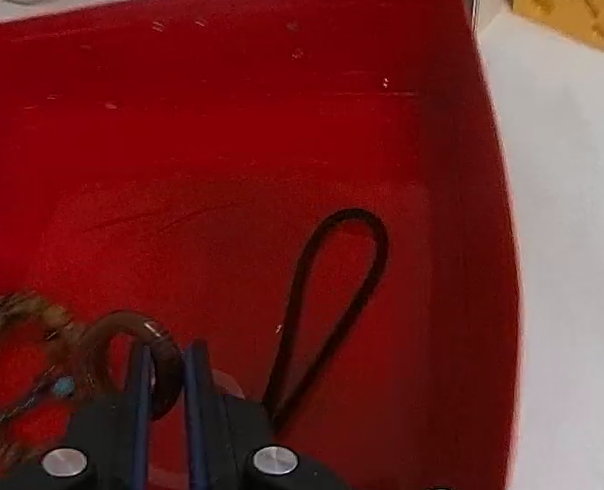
(1) So how far away from us is the surface at (527, 152) in this picture?
Solution: 233 mm
(2) How far does the camera sit from the surface at (206, 402)?
Solution: 97 mm
(3) Figure out whether the surface at (4, 41) or the surface at (476, 331) is nearer the camera.
Solution: The surface at (476, 331)
(4) For this image, determine the depth of the surface at (290, 359).
Solution: 199 mm
(5) Measure the surface at (290, 359) to the surface at (206, 402), straight line.
Solution: 103 mm
(6) Depth reading at the surface at (557, 221)?
Solution: 216 mm
